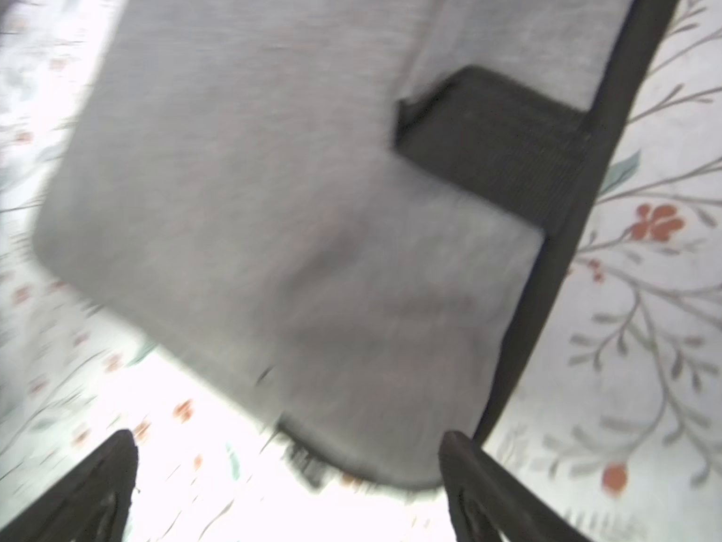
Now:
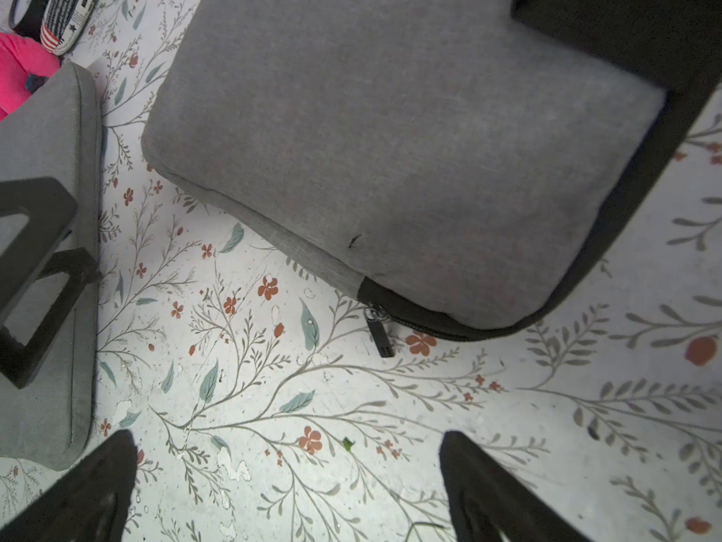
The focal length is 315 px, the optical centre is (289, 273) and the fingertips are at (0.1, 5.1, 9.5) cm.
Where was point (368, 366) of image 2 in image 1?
[296, 504]
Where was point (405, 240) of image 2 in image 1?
[317, 377]
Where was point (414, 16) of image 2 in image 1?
[304, 130]
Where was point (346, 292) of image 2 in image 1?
[265, 422]
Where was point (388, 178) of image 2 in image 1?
[293, 307]
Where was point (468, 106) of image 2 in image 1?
[364, 233]
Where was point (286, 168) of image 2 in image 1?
[188, 284]
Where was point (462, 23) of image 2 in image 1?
[350, 143]
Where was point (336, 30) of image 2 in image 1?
[227, 136]
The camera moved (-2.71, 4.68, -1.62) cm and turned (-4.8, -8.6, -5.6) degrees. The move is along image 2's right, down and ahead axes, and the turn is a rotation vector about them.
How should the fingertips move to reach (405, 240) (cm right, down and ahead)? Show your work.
In image 1: (317, 377)
Lens distortion: small
With the camera's turn undone = (317, 377) rotated by (4.8, 8.6, 5.6) degrees = (355, 355)
Shift in y = 355 - 240 = 115 px
Pixels from centre = 355 - 273 = 82 px
Depth = (focal length × move down - pixels from centre × move ahead) / shift = (315 × 4.68 - 82 × (-1.62)) / 115 = (1474.2 - (-132.84)) / 115 = 1607.04 / 115 = 14.0 cm
Right of the camera = (x - centre x) × depth / focal length = (405 - 289) × 14.0 / 315 = 5.2 cm
Down from the camera = (y - centre y) × depth / focal length = (240 - 273) × 14.0 / 315 = -1.5 cm
Offset = (right, down, depth) - fingertips = (5.2, -1.5, 14.0) - (0.1, 5.1, 9.5) = (5.1, -6.6, 4.5) cm
Between the fingers? no
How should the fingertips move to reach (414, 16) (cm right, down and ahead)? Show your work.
In image 1: (304, 130)
Lens distortion: small, but non-square pixels can throw off triangulation
Depth ≈ 16.2 cm
Right of the camera ≈ 6.5 cm
Down from the camera ≈ -12.3 cm
Offset = (right, down, depth) - fingertips = (6.5, -12.3, 16.2) - (0.1, 5.1, 9.5) = (6.4, -17.4, 6.7) cm
Between the fingers? no
